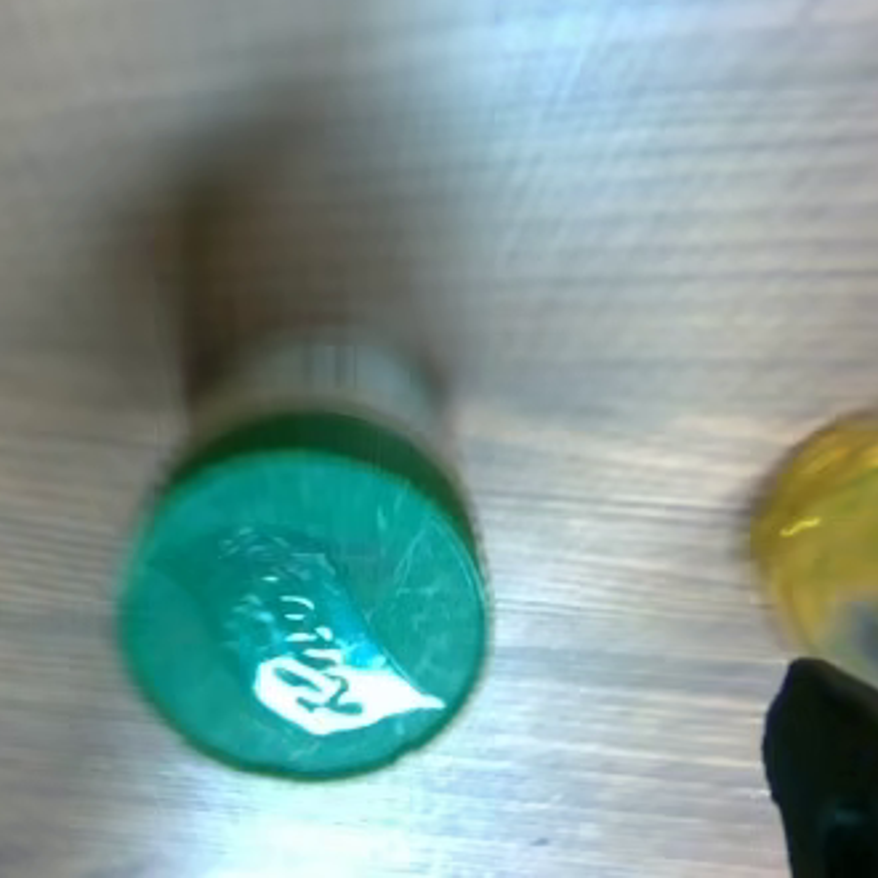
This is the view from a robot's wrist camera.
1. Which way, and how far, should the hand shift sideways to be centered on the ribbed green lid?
left: 0.3 centimeters
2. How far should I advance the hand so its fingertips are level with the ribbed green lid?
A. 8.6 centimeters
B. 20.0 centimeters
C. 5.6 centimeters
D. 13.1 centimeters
C
